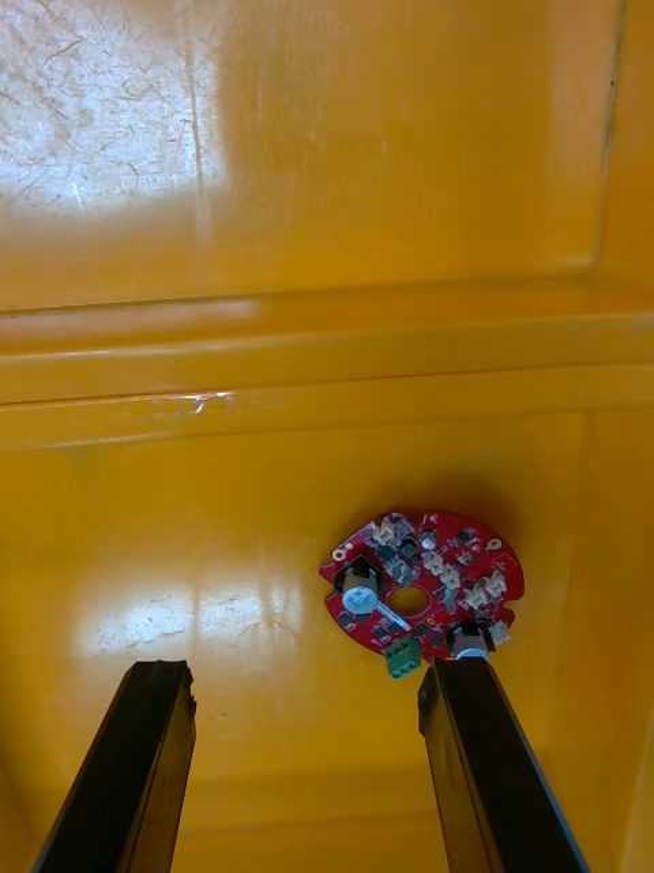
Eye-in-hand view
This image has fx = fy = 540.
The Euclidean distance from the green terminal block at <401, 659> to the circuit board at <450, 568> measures 5.5 centimeters.
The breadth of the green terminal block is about 1.8 centimeters.
